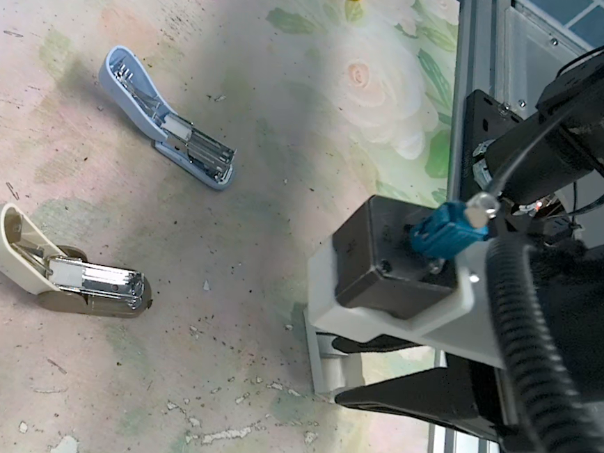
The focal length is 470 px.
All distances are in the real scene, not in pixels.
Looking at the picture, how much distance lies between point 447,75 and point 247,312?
368mm

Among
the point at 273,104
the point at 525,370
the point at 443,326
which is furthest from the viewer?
the point at 273,104

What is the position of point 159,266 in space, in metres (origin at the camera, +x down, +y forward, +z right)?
(0.023, 0.282, -0.089)

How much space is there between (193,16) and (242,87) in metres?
0.070

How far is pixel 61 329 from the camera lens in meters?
0.230

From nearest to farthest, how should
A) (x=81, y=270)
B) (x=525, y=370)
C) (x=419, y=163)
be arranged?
1. (x=525, y=370)
2. (x=81, y=270)
3. (x=419, y=163)

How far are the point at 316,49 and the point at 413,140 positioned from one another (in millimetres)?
118

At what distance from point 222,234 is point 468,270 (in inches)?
7.12

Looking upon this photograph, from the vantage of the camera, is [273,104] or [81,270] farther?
[273,104]

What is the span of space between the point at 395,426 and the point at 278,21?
0.331 meters

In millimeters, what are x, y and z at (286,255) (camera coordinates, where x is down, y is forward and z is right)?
(21, 344, -14)

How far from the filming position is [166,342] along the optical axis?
10.37 inches

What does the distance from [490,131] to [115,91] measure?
15.06 inches

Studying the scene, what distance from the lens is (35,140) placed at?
0.269m

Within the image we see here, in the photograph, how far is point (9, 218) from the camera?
0.177 meters

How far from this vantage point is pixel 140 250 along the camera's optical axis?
10.98 inches

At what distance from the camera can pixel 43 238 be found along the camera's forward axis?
0.691 feet

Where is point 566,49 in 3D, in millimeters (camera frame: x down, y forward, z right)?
(-198, 737, 307)

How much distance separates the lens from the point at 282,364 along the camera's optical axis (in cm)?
30.3

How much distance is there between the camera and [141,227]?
0.286 m

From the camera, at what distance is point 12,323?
8.52 inches

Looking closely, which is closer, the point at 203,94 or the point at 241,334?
the point at 241,334

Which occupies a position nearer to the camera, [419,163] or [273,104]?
[273,104]
